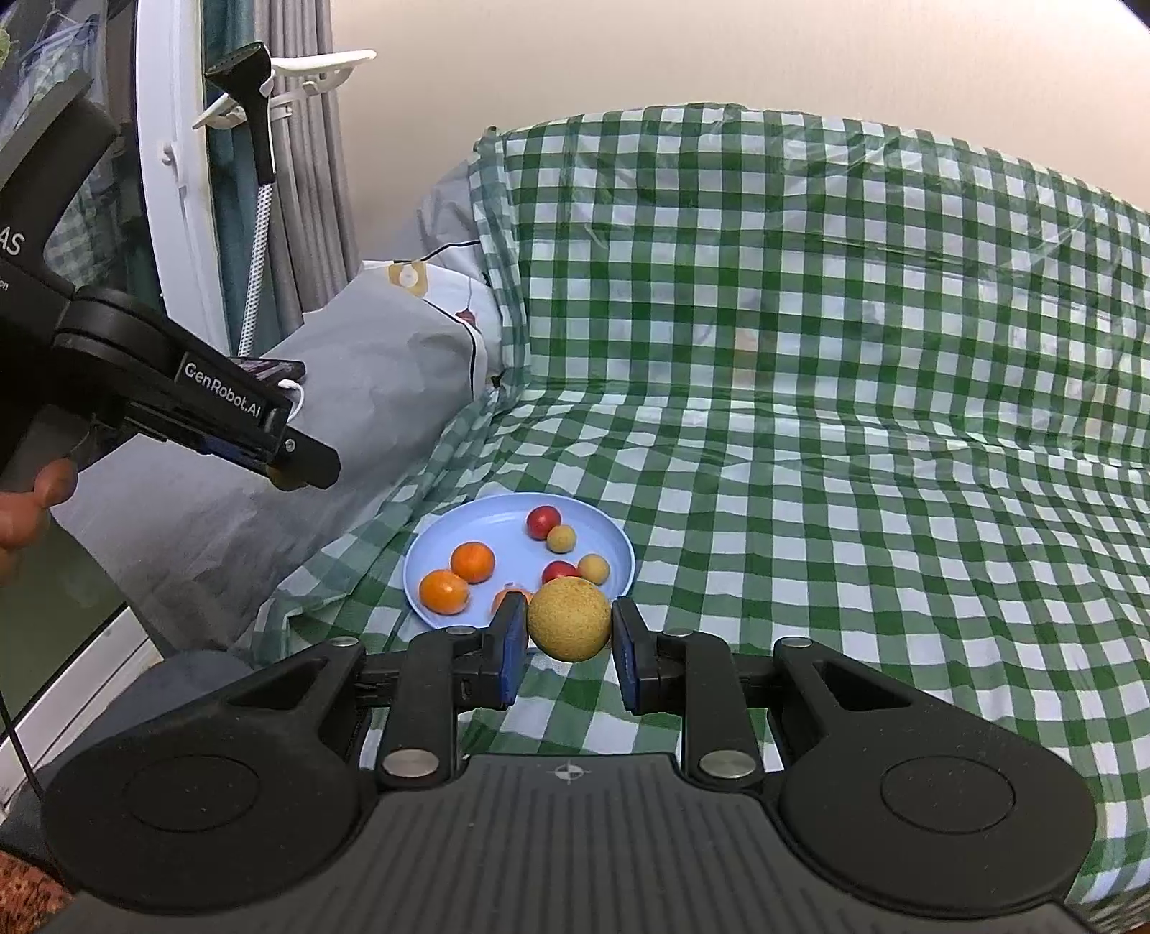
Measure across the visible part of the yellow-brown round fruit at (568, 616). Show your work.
Physical size ≈ 2.2 cm
Edge pixels: (568, 577), (568, 661)
Apparent size = 661 - 577 = 84 px
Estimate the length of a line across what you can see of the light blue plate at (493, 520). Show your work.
Physical size ≈ 19.4 cm
Edge pixels: (403, 578), (623, 533)
Apparent size = √((623 - 403)² + (578 - 533)²) = 225 px
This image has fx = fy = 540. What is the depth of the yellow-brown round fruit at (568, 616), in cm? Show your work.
Distance = focal length · physical size / apparent size = 540 · 2.2 / 84 = 14.1 cm
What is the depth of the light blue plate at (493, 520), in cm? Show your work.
Distance = focal length · physical size / apparent size = 540 · 19.4 / 225 = 46.6 cm
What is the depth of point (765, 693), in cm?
8.9
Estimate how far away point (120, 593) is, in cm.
28.1
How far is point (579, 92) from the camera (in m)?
0.747
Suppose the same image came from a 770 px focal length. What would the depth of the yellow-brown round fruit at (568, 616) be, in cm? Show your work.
Distance = focal length · physical size / apparent size = 770 · 2.2 / 84 = 20.2 cm
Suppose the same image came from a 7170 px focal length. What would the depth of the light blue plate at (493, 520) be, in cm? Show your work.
Distance = focal length · physical size / apparent size = 7170 · 19.4 / 225 = 618.2 cm
